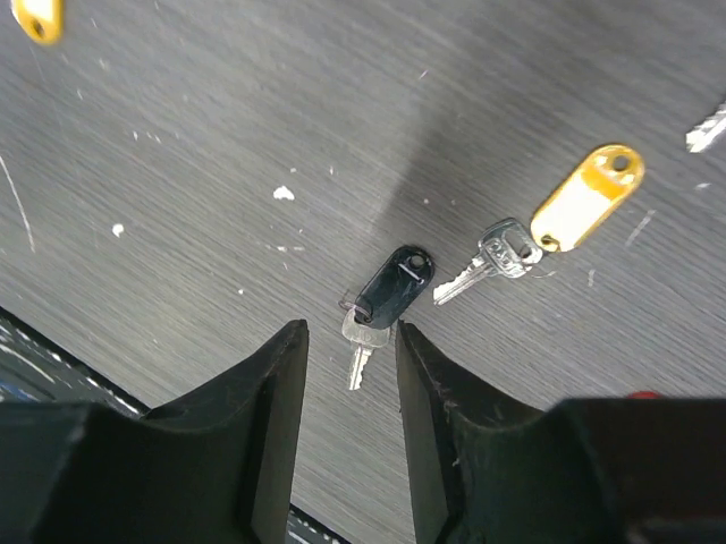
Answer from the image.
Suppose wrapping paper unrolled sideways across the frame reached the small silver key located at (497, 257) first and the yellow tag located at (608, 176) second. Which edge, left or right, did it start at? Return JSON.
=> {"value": "left"}
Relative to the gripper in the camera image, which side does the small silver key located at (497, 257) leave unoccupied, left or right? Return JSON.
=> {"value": "left"}
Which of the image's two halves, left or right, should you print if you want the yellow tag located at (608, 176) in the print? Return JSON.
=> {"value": "right"}
